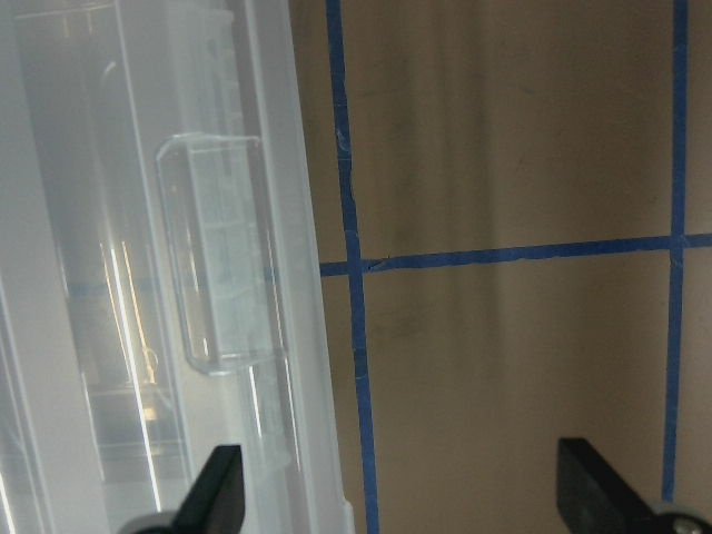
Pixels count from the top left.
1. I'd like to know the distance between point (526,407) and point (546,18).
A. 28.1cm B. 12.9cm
A
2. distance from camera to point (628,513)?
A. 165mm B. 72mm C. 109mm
C
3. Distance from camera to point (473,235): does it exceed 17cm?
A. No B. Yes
B
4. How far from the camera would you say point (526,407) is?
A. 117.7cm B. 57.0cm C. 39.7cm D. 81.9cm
C
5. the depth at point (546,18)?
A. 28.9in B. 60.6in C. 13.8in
C
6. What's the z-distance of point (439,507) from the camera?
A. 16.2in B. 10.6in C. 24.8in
A
